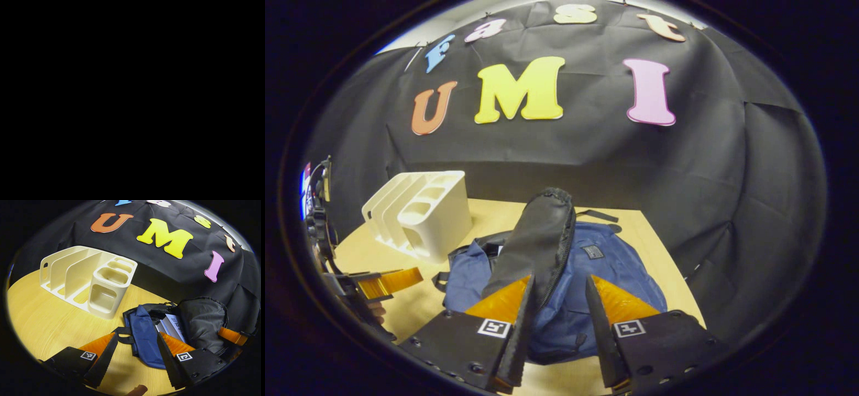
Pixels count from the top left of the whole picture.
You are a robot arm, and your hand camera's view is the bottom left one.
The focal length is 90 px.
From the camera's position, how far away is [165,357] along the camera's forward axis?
0.247ft

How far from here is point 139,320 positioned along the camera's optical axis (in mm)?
272

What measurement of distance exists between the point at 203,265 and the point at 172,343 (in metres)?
0.686

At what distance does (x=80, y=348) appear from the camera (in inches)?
2.96

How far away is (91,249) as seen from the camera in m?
0.331

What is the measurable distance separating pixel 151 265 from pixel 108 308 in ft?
1.489

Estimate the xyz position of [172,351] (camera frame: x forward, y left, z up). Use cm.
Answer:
(7.3, -4.7, -7.1)

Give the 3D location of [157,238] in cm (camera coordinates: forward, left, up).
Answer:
(43.6, -16.8, 47.5)

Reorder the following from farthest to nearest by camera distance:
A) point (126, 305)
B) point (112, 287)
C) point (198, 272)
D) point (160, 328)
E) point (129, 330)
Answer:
point (198, 272) > point (126, 305) > point (160, 328) > point (129, 330) > point (112, 287)

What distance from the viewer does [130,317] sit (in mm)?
265

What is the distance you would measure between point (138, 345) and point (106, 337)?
0.128m

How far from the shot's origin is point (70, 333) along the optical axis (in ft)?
0.527

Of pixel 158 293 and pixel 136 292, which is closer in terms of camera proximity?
pixel 136 292

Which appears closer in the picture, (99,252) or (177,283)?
(99,252)

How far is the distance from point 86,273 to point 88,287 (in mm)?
72

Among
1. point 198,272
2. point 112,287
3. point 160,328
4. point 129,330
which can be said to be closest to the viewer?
point 112,287

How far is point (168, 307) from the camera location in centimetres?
33.9

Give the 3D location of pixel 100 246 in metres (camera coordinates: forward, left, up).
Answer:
(0.497, 0.228, 0.424)

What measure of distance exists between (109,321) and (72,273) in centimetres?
22.0

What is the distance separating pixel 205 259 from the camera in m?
0.395

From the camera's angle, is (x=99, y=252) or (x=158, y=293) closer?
(x=99, y=252)

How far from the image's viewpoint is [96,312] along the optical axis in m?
0.245
